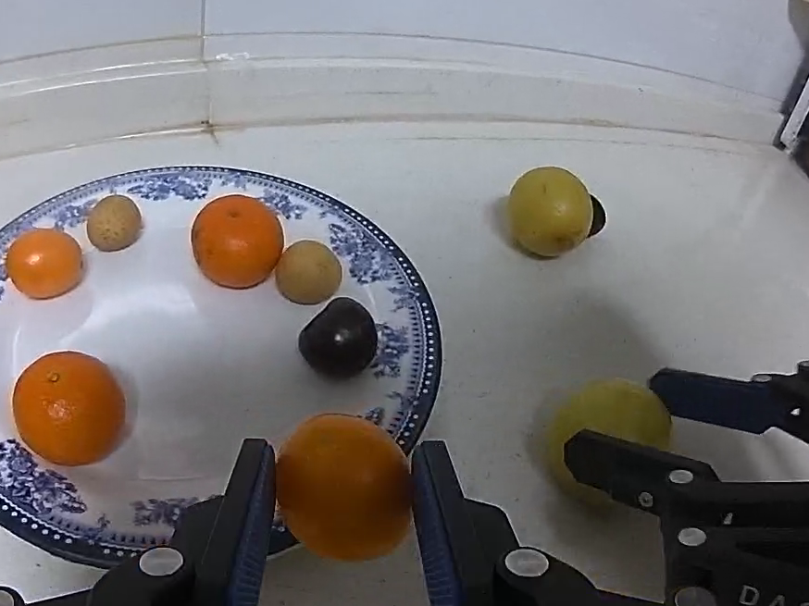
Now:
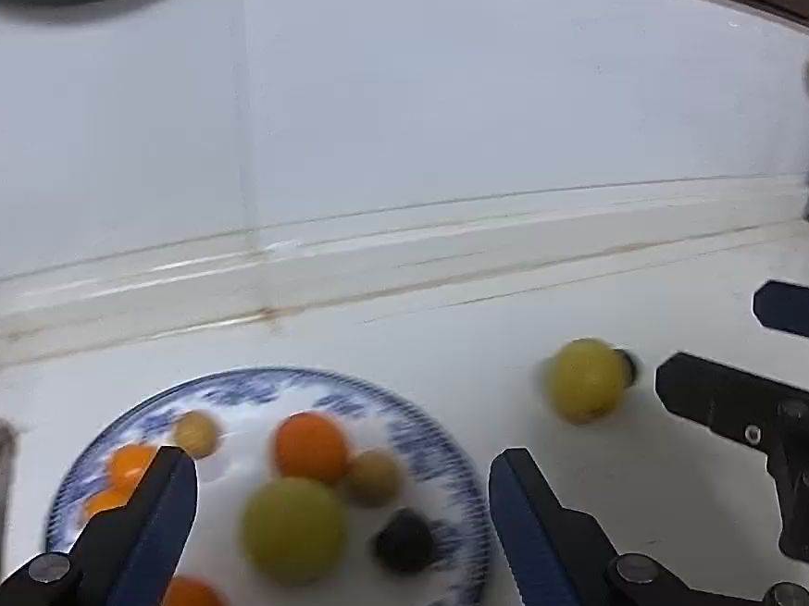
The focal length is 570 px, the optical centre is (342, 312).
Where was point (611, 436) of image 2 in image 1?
[569, 279]
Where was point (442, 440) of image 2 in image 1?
[388, 246]
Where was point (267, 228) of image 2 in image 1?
[217, 36]
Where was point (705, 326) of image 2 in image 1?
[666, 212]
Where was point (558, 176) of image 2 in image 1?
[528, 32]
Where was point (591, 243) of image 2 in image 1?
[555, 109]
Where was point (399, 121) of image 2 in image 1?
out of view
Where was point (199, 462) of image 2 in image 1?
[114, 253]
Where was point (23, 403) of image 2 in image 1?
out of view
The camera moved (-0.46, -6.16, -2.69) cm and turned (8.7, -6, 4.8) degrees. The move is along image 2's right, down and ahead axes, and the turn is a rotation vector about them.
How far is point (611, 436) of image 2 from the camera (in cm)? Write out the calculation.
In image 1: (569, 279)
Lens distortion: too large to triangulate
Depth by eye ≈ 31.2 cm
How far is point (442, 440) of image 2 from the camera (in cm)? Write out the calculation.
In image 1: (388, 246)
Lens distortion: small
Without the rotation = (388, 246) rotated by (-8.7, 6, -4.8) degrees = (446, 326)
Disparity in y = 326 - 440 = -114 px
Pixels from centre = 326 - 312 = 14 px
Depth = (focal length * move down - pixels from centre * move ahead) / disparity = (570 * (-6.16) - 14 * (-2.69)) / (-114) = (-3511.2 - (-37.66)) / (-114) = -3473.54 / (-114) = 30.5 cm
